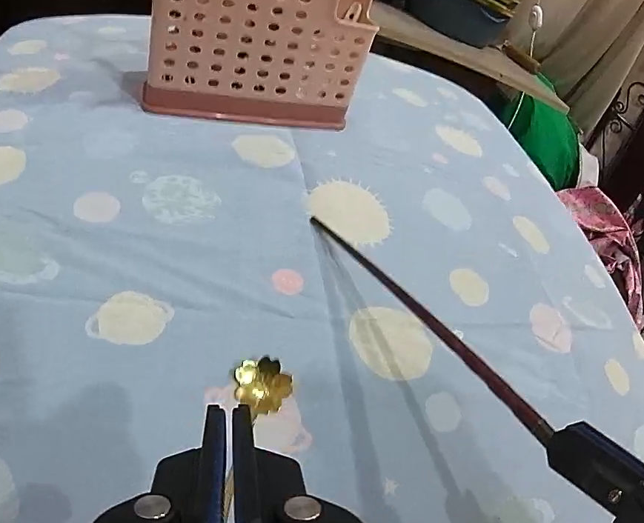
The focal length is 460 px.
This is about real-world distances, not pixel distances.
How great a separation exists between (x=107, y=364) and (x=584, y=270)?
435 mm

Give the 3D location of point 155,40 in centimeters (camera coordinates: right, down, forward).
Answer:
(-12.0, -17.5, 30.8)

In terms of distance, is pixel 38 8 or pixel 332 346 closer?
pixel 332 346

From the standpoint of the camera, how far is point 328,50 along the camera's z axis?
0.35 metres

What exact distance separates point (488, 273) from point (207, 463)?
0.976 ft

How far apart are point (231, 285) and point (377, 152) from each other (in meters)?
0.22

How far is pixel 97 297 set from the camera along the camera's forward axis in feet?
0.71

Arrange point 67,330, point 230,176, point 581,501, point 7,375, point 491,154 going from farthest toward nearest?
point 491,154 > point 230,176 > point 581,501 > point 67,330 > point 7,375

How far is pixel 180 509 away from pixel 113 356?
14.5 centimetres

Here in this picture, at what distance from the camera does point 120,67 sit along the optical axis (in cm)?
39.1

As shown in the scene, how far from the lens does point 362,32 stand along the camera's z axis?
346 mm

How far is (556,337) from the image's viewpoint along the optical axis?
1.054 feet

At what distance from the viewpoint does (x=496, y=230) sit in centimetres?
38.7

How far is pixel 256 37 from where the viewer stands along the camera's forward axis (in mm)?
322

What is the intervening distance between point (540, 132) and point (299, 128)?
32.99 inches

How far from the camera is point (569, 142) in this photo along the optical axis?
3.434 feet

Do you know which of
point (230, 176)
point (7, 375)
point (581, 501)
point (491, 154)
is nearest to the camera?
point (7, 375)

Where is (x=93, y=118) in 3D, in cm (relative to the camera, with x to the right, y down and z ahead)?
(-17.7, -11.9, 31.9)

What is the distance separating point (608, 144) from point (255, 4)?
4.643 ft

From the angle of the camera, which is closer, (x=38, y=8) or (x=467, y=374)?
(x=467, y=374)

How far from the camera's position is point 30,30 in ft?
1.38

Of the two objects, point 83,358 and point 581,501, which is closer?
point 83,358

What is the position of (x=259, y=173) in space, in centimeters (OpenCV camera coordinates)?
(-4.4, -6.5, 32.9)
